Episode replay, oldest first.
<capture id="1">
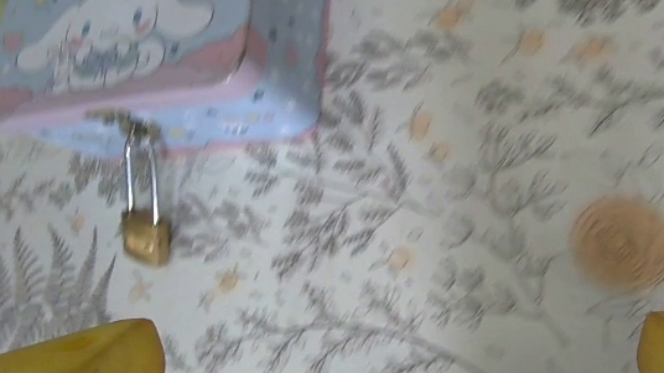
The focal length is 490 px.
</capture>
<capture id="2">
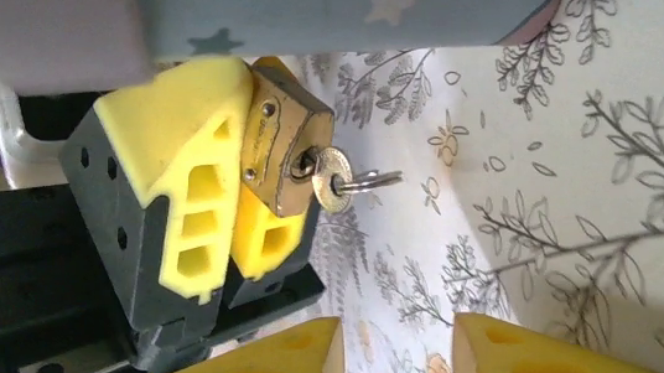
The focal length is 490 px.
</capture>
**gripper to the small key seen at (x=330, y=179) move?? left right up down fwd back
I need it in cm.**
2 cm left, then 2 cm up, then 3 cm forward

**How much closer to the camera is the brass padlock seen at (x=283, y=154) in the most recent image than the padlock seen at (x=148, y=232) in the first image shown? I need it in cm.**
15 cm

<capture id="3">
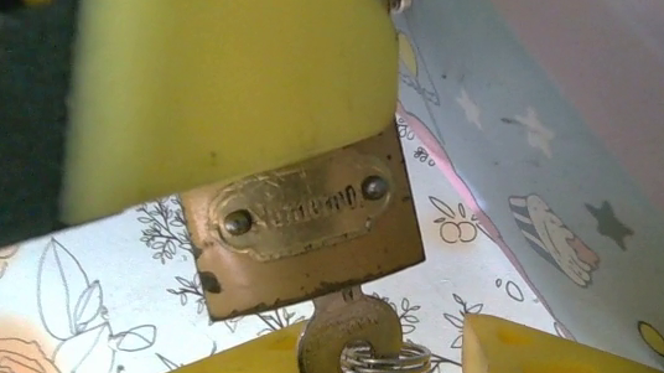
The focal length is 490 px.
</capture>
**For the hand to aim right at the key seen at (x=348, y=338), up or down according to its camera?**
up

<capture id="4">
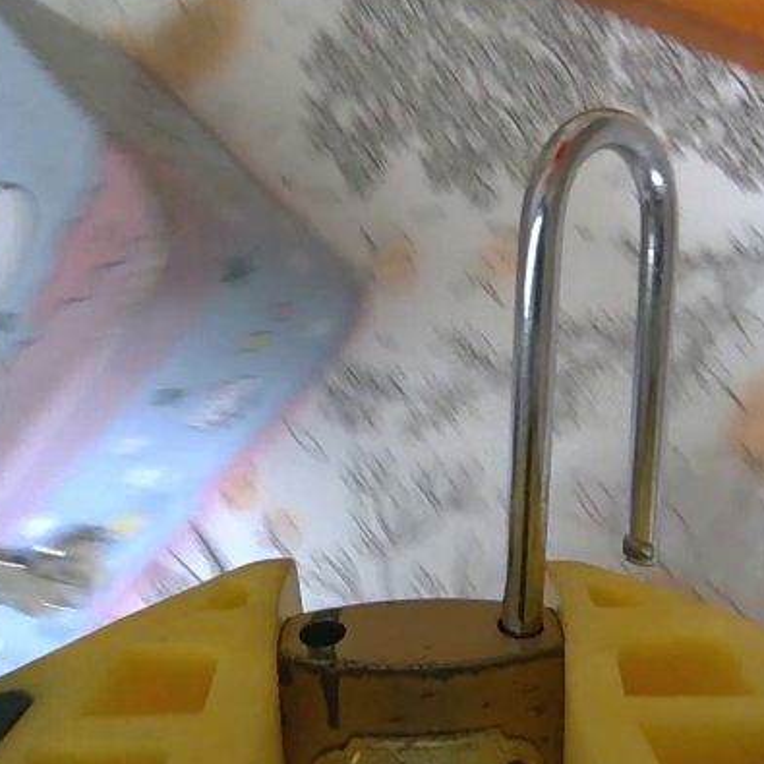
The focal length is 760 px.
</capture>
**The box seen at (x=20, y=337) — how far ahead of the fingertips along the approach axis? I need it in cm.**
5 cm

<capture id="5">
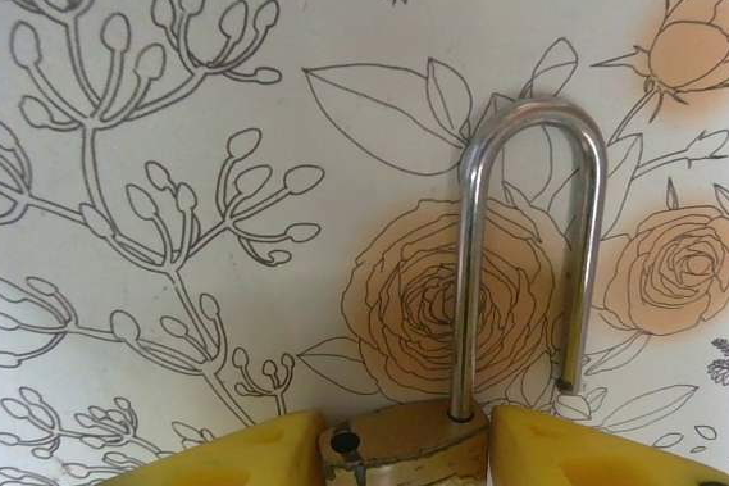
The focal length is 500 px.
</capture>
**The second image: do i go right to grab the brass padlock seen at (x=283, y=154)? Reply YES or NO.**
NO

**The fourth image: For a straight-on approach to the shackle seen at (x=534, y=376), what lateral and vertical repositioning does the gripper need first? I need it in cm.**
1 cm right, then 3 cm up

